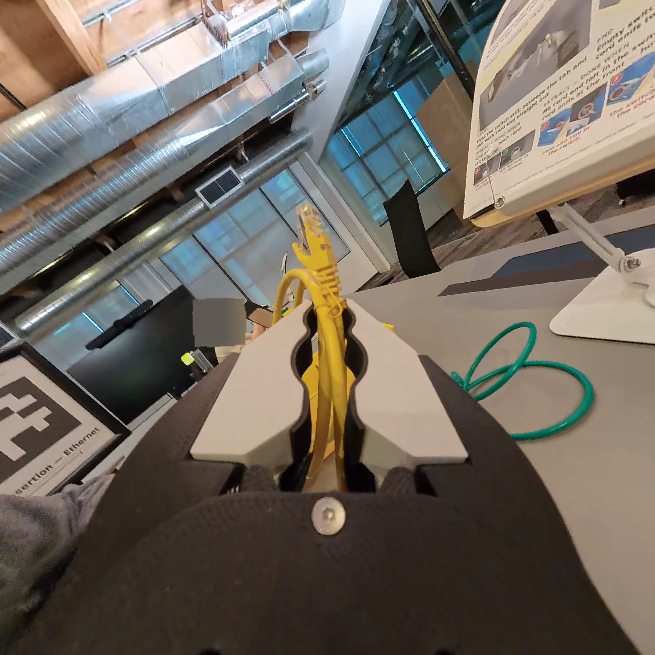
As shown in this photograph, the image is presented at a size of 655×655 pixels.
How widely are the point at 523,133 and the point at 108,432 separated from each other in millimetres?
930

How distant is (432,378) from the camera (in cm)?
8.5

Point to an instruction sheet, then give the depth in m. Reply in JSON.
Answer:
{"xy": [567, 88], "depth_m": 0.264}

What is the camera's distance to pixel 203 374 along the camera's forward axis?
312.5cm

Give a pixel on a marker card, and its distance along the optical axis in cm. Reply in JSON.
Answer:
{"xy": [35, 418], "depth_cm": 56.9}

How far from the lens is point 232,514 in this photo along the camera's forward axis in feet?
0.163

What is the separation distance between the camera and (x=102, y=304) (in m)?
4.429

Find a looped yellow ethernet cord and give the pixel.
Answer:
(331, 372)

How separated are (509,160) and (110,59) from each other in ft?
11.383

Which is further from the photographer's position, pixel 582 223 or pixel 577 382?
pixel 582 223

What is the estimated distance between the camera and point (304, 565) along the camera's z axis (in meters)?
0.044

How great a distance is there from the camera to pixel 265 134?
178.23 inches

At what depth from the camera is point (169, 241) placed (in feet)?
14.654

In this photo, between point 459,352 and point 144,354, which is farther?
point 144,354

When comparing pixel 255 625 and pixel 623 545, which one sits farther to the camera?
pixel 623 545

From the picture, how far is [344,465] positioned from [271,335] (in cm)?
6.2

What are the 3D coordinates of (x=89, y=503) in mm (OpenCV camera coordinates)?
(-328, 242, 378)

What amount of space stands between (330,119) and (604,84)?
4849 millimetres

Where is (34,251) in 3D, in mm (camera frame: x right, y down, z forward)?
(-2856, -740, 2680)

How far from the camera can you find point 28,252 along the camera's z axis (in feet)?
8.700
